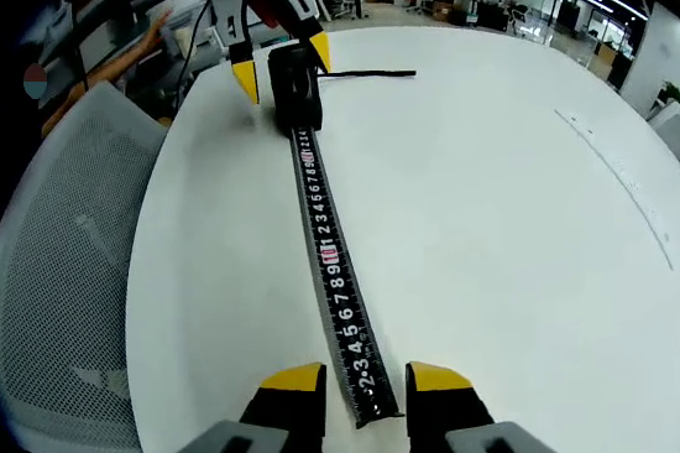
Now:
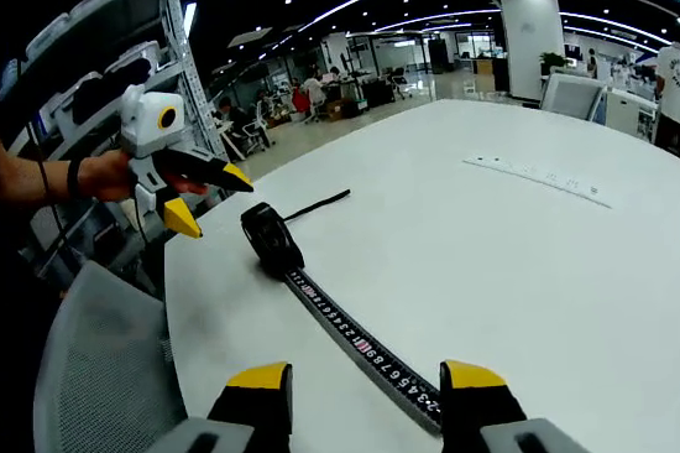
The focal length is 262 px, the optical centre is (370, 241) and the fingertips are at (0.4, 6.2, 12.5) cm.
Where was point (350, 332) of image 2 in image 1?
[325, 229]
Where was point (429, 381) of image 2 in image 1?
[379, 348]
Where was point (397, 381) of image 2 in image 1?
[343, 325]
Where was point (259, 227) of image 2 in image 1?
[284, 66]
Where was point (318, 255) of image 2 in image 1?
[343, 122]
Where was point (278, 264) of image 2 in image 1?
[291, 115]
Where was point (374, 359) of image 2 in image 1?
[332, 279]
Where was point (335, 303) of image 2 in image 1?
[328, 185]
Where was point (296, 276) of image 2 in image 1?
[303, 136]
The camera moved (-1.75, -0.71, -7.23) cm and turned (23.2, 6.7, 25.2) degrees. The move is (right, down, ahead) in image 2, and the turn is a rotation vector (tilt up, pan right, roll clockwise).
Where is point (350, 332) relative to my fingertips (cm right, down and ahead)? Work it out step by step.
Match in image 1: (325, 229)
Lens distortion: small
Without the rotation = (325, 229) rotated by (-23.2, -6.7, -25.2) degrees = (312, 368)
Shift in x = 312 - 350 = -38 px
Pixels from centre = 312 - 370 = -58 px
Depth = (focal length * move right - pixels from centre * move ahead) / shift = (262 * (-1.75) - (-58) * (-7.23)) / (-38) = (-458.5 - 419.34) / (-38) = -877.84 / (-38) = 23.1 cm
Right of the camera: about -1.8 cm
Down from the camera: about 8.4 cm
Offset = (right, down, depth) - fingertips = (-1.8, 8.4, 23.1) - (0.4, 6.2, 12.5) = (-2.2, 2.2, 10.6) cm
Would closing now pinch that exact spot? no
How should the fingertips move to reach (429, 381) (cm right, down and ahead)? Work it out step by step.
Match in image 1: (379, 348)
Lens distortion: too large to triangulate
Depth by eye: about 18.7 cm
Right of the camera: about 4.8 cm
Down from the camera: about 11.4 cm
Offset = (right, down, depth) - fingertips = (4.8, 11.4, 18.7) - (0.4, 6.2, 12.5) = (4.4, 5.2, 6.2) cm
Would closing now pinch that exact spot? no
